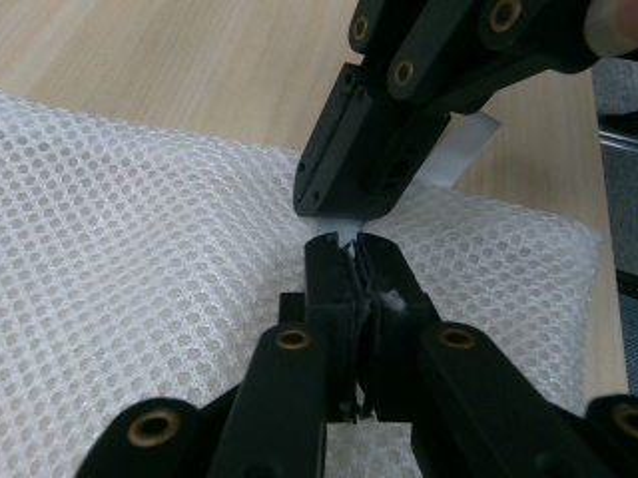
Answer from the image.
Distance from camera to the spot at <14, 331>: does it exceed 20 cm? Yes or no? No.
Distance from camera to the spot at <68, 267>: does it exceed 6.4 cm? Yes or no? Yes.
Distance from camera to the spot at <82, 255>: does it exceed 8 cm? Yes or no? Yes.
Distance from camera to the spot at <312, 216>: does it exceed 15 cm? Yes or no? No.
